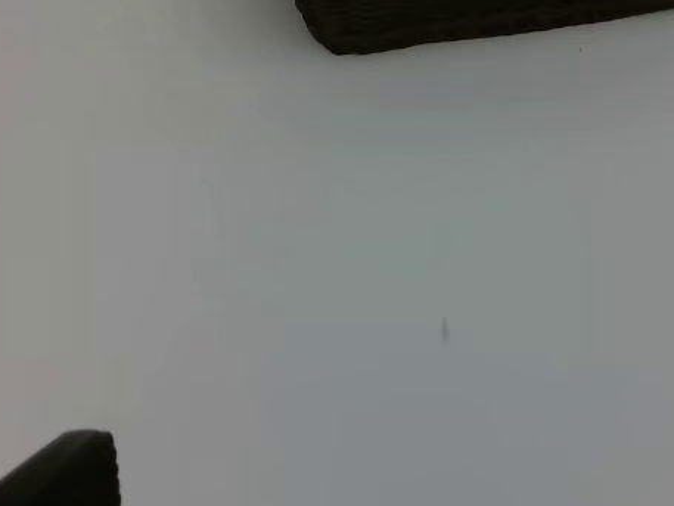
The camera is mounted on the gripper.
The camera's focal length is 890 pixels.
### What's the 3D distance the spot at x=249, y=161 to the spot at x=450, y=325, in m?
0.149 m

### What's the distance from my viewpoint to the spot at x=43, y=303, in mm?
449 mm

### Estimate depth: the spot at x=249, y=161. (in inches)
19.5 in

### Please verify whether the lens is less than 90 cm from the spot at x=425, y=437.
yep

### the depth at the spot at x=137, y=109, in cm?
52.1 cm

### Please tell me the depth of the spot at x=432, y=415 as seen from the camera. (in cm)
40.2 cm

